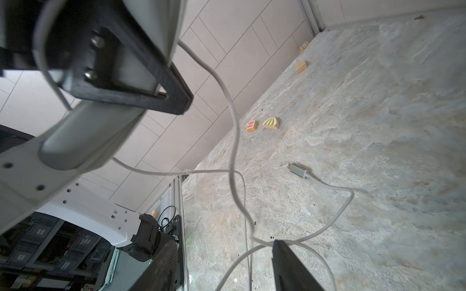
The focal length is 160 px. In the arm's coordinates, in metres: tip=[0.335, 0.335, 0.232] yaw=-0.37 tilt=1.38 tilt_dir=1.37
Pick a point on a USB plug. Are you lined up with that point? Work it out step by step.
USB plug: at (298, 170)
Spot straight below the gripper: below the picture
Error right in the picture ≈ 0.027 m
Error up in the picture ≈ 0.190 m
Picture right, in the arm's axes = (cos(yaw), sin(yaw)) = (cos(-0.37), sin(-0.37)) = (0.932, -0.362)
Picture up, in the arm's axes = (-sin(yaw), cos(yaw)) = (0.362, 0.932)
Move = error right · picture right + error up · picture up = 0.027 · (0.932, -0.362) + 0.190 · (0.362, 0.932) = (0.094, 0.167) m
New position = tip + move = (0.335, 0.335) + (0.094, 0.167) = (0.429, 0.502) m
Distance to move = √(0.094² + 0.167²) = 0.192 m
Lined up (within 0.02 m)? 0.192 ≥ 0.02, so no
